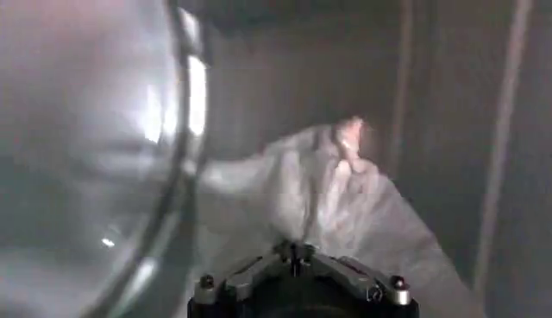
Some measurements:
What's the depth of the spot at 298,27 in this frame?
=> 276 mm
From this vantage point, how far off is the spot at 43,168?
=> 258 mm
what is distance of the spot at 83,191 to the camera
=> 276 mm
I need to know: is the spot at 103,130 over 400 mm from the camera?
=> no
What's the z-distance of the spot at 37,120 from the camera?
=> 251 mm
How far does the spot at 266,18 lie from the point of view of this shot?
=> 277 mm
Please tell me the depth of the spot at 39,15 as seen from the camera.
=> 240 mm
